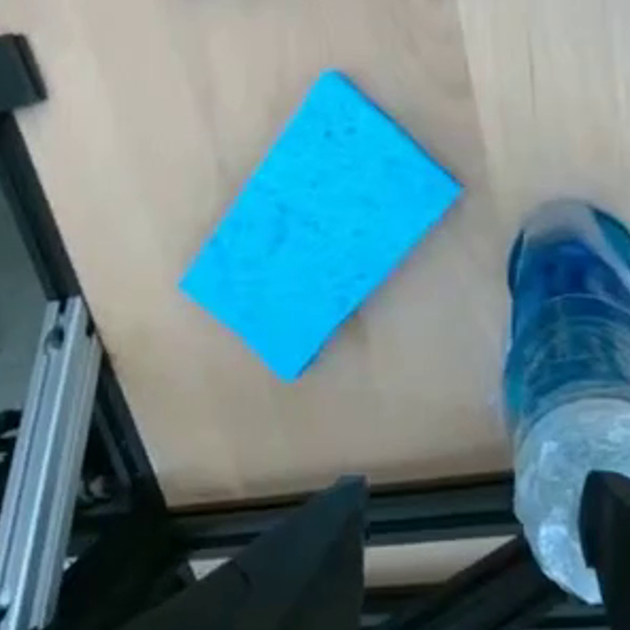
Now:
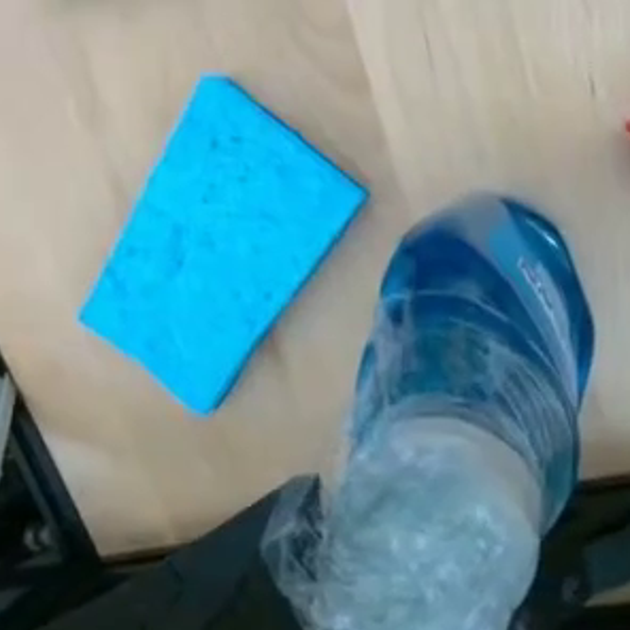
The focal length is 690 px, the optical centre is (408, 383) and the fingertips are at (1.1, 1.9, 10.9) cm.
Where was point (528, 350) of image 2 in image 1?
out of view
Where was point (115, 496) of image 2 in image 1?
[190, 453]
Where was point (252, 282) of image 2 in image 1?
[348, 261]
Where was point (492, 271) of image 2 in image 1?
[612, 273]
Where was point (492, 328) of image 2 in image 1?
[628, 326]
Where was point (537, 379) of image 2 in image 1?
out of view
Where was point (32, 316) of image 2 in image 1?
[129, 281]
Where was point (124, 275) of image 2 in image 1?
[227, 248]
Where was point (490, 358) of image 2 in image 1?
out of view
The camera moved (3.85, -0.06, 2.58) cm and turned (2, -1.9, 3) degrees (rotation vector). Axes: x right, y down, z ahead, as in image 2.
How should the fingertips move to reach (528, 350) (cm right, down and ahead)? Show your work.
Same point in image 1: out of view, so can't triangulate
Depth by eye ≈ 12.7 cm
Right of the camera = (x - centre x) · depth / focal length = (528 - 408) · 12.7 / 690 = 2.2 cm
Down from the camera = (y - centre y) · depth / focal length = (350 - 383) · 12.7 / 690 = -0.6 cm
Offset = (right, down, depth) - fingertips = (2.2, -0.6, 12.7) - (1.1, 1.9, 10.9) = (1.1, -2.5, 1.8) cm
Between the fingers? no
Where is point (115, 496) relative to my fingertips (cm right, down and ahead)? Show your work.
Same point in image 1: (190, 453)
Lens distortion: small
Without the rotation = (190, 453) rotated by (-2, 1.9, -3) degrees = (219, 487)
Disparity in x = 219 - 115 = 104 px
Pixels from centre = 219 - 408 = -189 px
Depth = (focal length · move right - pixels from centre · move ahead) / disparity = (690 · 3.85 - (-189) · 2.58) / 104 = (2656.5 - (-487.62)) / 104 = 3144.12 / 104 = 30.2 cm
Right of the camera = (x - centre x) · depth / focal length = (115 - 408) · 30.2 / 690 = -12.8 cm
Down from the camera = (y - centre y) · depth / focal length = (496 - 383) · 30.2 / 690 = 4.9 cm
Offset = (right, down, depth) - fingertips = (-12.8, 4.9, 30.2) - (1.1, 1.9, 10.9) = (-13.9, 3.0, 19.3) cm
Between the fingers? no
